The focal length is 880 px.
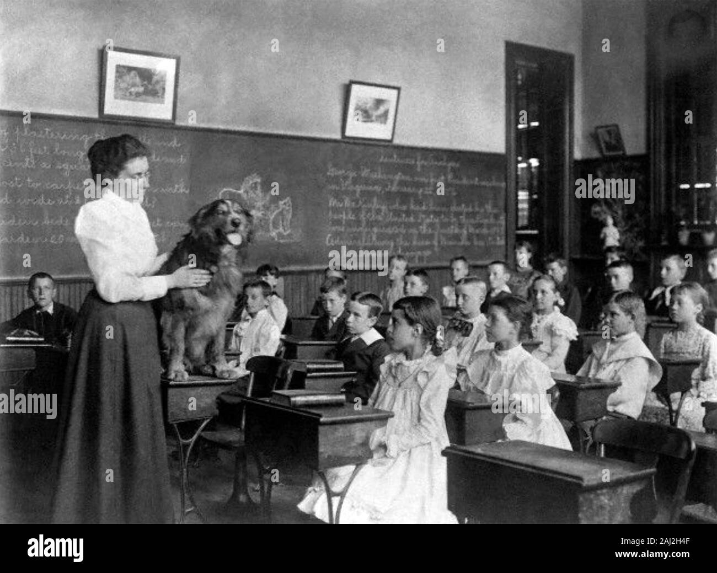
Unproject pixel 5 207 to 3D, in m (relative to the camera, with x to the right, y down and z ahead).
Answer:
(-2.47, -0.55, 6.17)

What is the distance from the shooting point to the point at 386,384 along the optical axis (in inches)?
134

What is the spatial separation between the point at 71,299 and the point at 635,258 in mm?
5769

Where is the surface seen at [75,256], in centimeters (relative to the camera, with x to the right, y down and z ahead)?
(-209, -22, 650)

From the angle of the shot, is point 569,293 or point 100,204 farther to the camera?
point 569,293

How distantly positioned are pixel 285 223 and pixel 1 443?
324 centimetres

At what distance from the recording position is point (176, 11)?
6.95 m

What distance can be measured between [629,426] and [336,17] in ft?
19.9

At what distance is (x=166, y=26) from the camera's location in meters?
6.90

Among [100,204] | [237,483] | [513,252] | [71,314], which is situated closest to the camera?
[100,204]

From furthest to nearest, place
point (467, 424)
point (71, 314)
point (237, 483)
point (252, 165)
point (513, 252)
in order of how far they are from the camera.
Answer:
1. point (513, 252)
2. point (252, 165)
3. point (71, 314)
4. point (237, 483)
5. point (467, 424)

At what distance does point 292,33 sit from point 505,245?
3.23 metres

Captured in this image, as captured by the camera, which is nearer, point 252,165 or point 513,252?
point 252,165

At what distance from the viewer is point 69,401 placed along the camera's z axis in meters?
2.66

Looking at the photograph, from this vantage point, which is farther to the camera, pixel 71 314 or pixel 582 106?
pixel 582 106

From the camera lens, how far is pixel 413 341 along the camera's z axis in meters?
3.35

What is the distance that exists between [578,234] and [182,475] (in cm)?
725

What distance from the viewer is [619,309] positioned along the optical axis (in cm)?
440

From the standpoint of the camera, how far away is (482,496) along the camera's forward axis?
2332 mm

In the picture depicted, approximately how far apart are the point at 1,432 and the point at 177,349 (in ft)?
8.89

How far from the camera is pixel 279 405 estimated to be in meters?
2.87

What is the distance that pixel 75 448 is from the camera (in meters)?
2.65

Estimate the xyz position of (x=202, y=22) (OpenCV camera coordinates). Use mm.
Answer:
(-1260, -2125, 7098)
